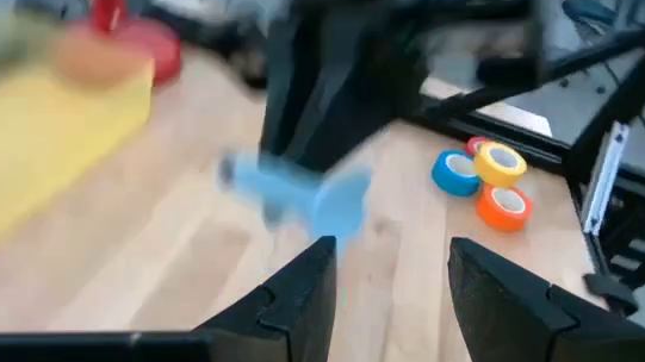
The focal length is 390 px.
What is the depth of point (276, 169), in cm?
13.7
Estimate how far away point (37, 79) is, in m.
0.44
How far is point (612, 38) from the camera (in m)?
0.46
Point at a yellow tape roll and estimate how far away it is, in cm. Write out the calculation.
Pixel: (498, 163)
Edges: (476, 154), (520, 176)
Size in the image = sqrt((520 - 476)**2 + (176 - 154)**2) = 49 px
Actual size ~ 5.7 cm
Distance from the camera = focal length * actual size / size in the image = 390 * 5.7 / 49 = 45.4 cm
